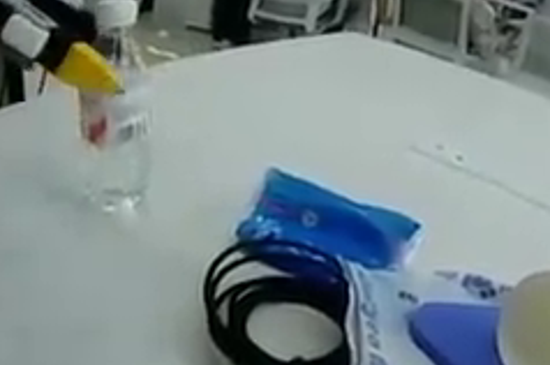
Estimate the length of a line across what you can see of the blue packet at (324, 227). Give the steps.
Actual size ~ 12.9 cm
Edges: (256, 203), (408, 257)
Size in the image = sqrt((408 - 256)**2 + (257 - 203)**2) = 161 px
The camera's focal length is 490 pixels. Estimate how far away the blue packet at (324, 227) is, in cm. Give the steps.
Distance from the camera = focal length * actual size / size in the image = 490 * 12.9 / 161 = 39.3 cm
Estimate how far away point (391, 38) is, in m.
2.55
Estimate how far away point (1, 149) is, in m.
0.45
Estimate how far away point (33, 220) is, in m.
0.36
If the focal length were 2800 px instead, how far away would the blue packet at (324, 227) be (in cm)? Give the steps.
Distance from the camera = focal length * actual size / size in the image = 2800 * 12.9 / 161 = 224.3 cm
